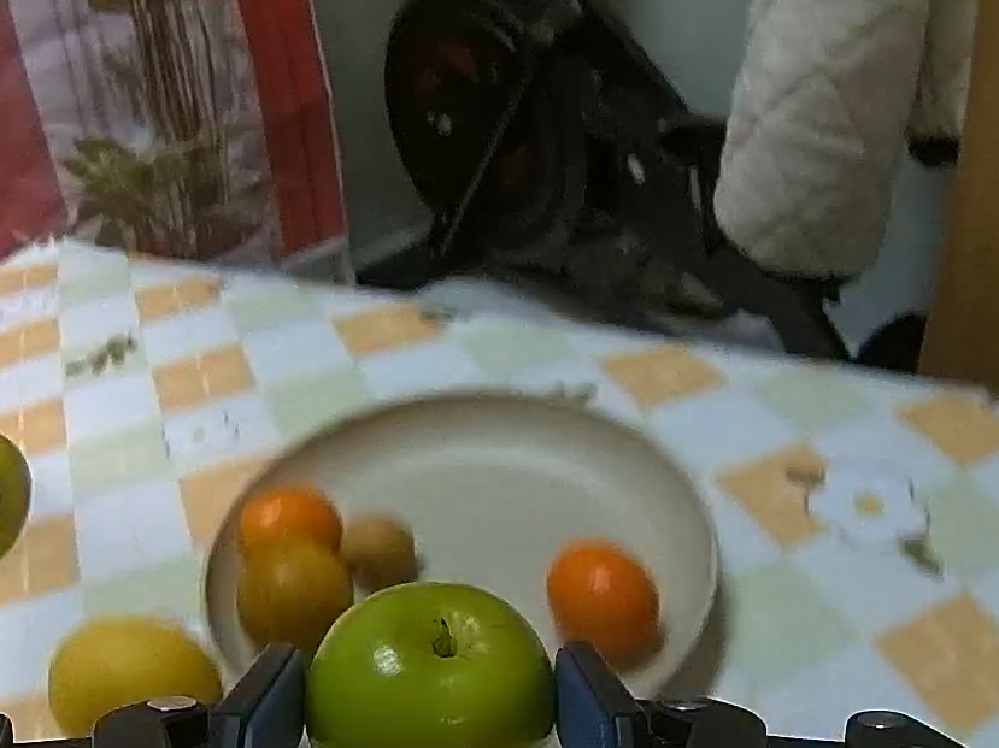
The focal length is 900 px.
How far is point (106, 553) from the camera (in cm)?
39.4
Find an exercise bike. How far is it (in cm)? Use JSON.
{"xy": [534, 124], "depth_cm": 122.6}
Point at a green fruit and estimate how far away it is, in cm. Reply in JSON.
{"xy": [427, 695], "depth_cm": 12.8}
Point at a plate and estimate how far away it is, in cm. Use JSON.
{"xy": [494, 477], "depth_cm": 39.4}
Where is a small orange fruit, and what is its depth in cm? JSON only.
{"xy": [601, 598], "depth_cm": 29.8}
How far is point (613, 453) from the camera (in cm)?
37.9
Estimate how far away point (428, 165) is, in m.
1.457
